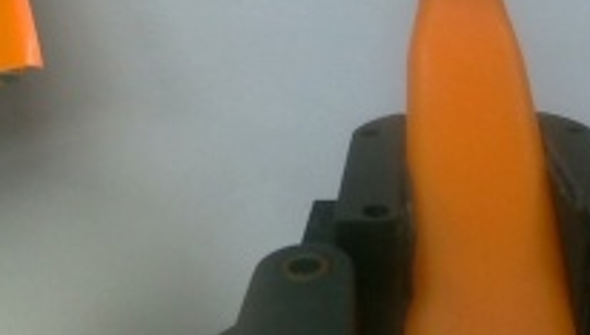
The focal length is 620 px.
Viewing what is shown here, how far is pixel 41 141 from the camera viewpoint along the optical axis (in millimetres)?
264

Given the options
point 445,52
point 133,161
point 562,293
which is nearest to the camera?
point 562,293

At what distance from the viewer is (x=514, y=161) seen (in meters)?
0.089

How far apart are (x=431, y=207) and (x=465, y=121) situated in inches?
0.71

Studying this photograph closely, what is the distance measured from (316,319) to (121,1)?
29.1 cm

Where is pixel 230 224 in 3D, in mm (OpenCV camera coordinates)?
(-20, 19, 216)

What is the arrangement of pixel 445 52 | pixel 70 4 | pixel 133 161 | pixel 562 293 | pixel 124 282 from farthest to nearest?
1. pixel 70 4
2. pixel 133 161
3. pixel 124 282
4. pixel 445 52
5. pixel 562 293

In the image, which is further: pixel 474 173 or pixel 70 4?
pixel 70 4

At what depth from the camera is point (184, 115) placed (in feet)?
0.845

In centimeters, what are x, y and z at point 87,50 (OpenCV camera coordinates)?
(-9.2, -5.4, 30.1)

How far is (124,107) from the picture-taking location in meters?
0.268

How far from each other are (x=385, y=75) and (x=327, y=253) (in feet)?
0.599

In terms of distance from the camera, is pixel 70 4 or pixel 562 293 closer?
pixel 562 293

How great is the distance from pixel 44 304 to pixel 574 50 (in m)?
0.211

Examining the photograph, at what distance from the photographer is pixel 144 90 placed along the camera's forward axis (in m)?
0.274

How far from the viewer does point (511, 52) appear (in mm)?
113

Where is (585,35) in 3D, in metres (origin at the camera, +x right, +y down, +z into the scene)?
(0.121, -0.055, 0.241)

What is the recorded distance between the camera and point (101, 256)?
0.219m

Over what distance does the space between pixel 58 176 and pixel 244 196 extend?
0.074 metres

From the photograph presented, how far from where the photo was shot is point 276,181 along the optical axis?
0.225m

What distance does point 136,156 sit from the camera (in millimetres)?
247
